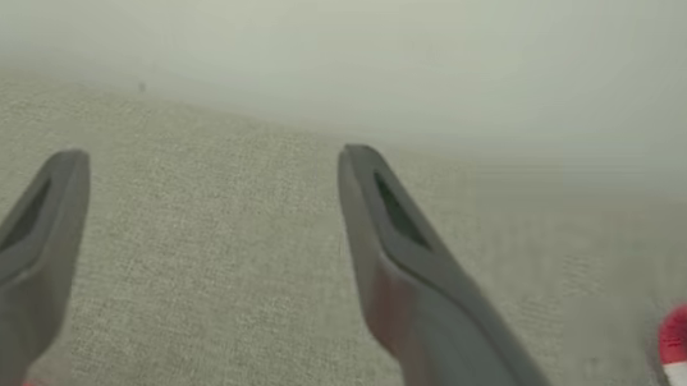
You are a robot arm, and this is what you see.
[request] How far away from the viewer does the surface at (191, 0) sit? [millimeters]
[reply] 449 millimeters
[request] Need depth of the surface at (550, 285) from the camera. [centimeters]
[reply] 29.4 centimeters
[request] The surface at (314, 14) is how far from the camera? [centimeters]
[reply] 45.1 centimeters
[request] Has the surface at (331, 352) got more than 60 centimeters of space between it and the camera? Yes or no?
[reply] no
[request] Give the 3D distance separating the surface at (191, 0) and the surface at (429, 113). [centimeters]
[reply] 20.1 centimeters
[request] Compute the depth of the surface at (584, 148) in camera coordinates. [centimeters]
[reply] 50.1 centimeters
